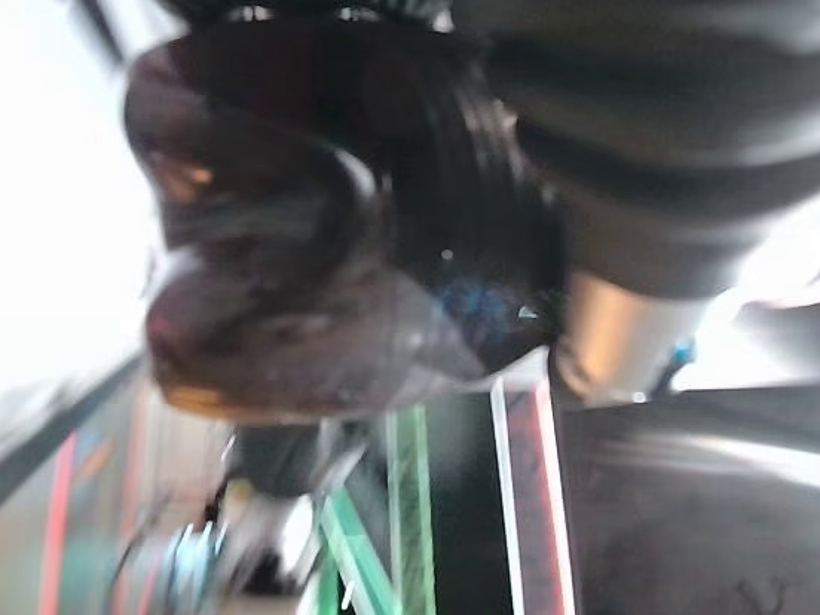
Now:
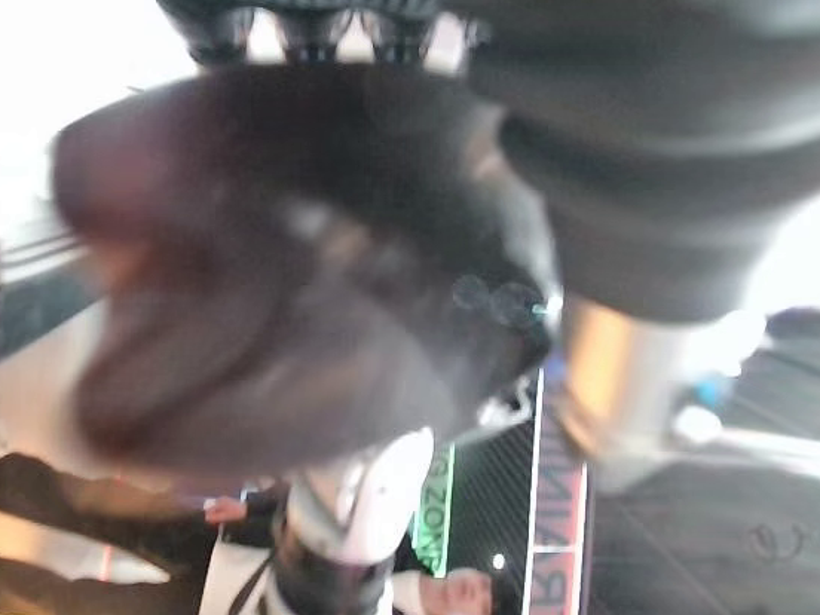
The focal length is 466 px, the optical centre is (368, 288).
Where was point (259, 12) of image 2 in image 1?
on the gripper
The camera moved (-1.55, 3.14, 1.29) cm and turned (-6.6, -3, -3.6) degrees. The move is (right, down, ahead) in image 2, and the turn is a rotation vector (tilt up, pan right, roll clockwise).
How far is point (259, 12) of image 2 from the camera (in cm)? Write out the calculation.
Same point in image 1: it moves with the camera, so can't triangulate
Depth ≈ 9.8 cm
